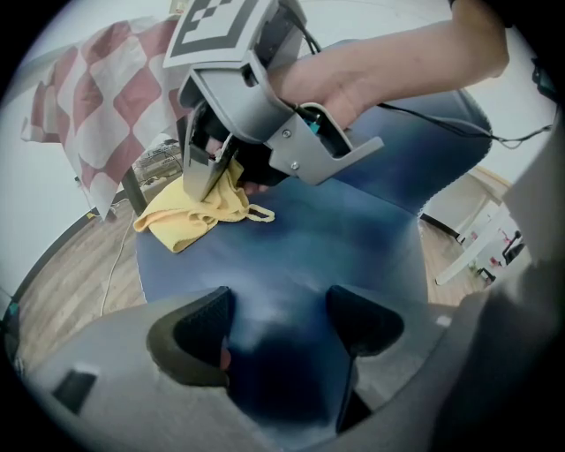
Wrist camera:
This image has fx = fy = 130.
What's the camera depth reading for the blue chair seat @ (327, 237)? 6.3 in
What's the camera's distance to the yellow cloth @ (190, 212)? 5.4 in
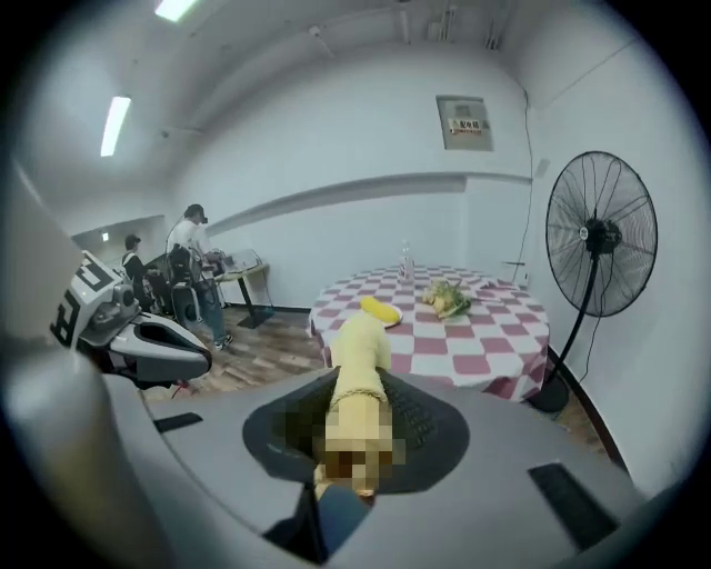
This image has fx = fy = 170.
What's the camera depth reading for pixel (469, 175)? 44.8 in
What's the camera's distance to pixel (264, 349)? 61.4 in
